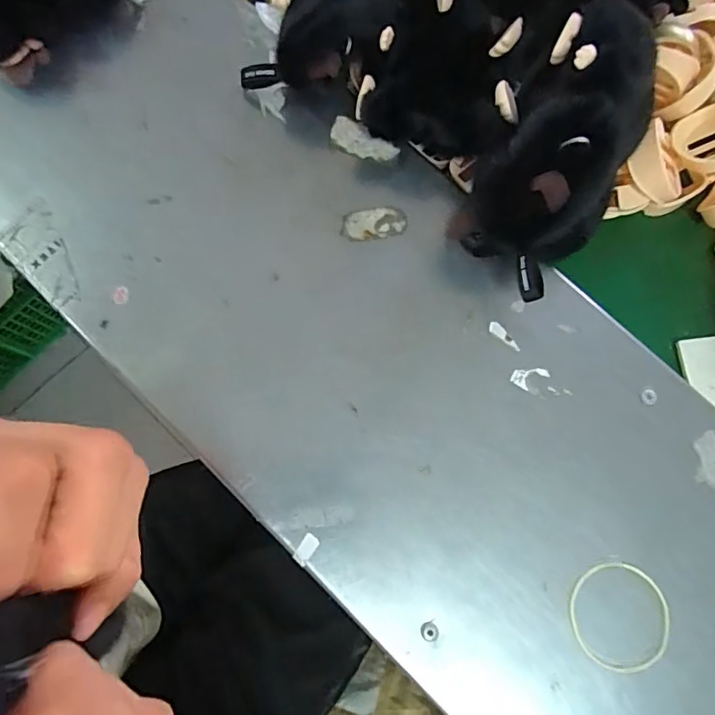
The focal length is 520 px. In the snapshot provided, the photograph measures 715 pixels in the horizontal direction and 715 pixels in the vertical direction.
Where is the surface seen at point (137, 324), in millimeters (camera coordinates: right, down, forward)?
(-135, -20, 320)

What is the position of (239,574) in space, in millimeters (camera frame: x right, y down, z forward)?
(-89, 164, 395)

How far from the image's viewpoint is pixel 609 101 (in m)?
0.269

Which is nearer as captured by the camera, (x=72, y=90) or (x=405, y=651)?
(x=405, y=651)

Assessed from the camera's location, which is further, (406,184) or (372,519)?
(406,184)

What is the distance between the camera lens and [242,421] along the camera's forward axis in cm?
31.4

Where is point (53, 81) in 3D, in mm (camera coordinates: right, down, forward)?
(-210, -192, 359)

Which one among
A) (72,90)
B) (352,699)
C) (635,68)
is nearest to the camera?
(635,68)

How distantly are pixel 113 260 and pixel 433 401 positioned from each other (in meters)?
0.217

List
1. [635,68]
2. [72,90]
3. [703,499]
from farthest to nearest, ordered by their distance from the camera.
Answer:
[72,90]
[703,499]
[635,68]

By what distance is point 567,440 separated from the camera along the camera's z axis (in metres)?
0.313

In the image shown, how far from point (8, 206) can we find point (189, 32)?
17.6 centimetres

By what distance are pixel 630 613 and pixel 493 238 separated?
224mm

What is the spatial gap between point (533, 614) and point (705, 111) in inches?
13.87

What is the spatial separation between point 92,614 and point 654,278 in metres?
0.380

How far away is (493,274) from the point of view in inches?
13.12

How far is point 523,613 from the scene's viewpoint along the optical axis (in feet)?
0.954

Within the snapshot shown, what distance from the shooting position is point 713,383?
34.6 centimetres

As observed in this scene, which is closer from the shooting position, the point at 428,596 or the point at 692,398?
the point at 428,596

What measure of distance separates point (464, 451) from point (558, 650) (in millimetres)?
116

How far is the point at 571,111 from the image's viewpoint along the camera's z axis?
271 millimetres

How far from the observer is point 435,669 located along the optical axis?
281mm

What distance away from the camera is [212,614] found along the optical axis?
1.253 feet
